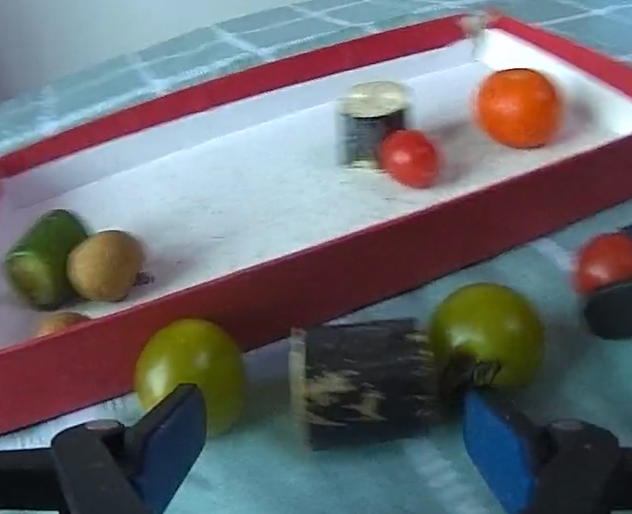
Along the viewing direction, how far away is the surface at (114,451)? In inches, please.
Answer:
4.0 in
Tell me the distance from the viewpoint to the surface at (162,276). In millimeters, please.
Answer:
252 mm
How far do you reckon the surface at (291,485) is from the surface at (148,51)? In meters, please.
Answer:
0.524 m
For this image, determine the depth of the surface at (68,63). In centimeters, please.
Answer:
109.5 cm
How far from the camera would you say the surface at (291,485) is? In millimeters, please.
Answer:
164 mm
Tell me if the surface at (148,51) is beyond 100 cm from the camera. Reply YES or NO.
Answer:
NO
